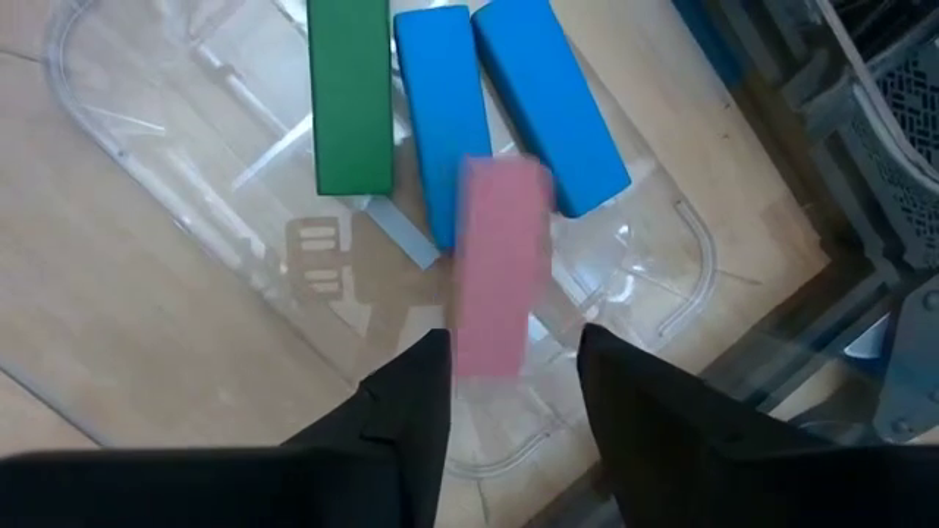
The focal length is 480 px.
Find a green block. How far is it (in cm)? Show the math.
Pixel: (352, 96)
Endpoints: (311, 98), (392, 95)
Size in the image = √((392 - 311)² + (98 - 95)²) = 81 px
True size ≈ 2.5 cm
Distance = focal length · true size / size in the image = 480 · 2.5 / 81 = 14.8 cm
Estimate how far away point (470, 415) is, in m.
0.19
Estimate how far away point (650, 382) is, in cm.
7.8
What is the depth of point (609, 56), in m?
0.17
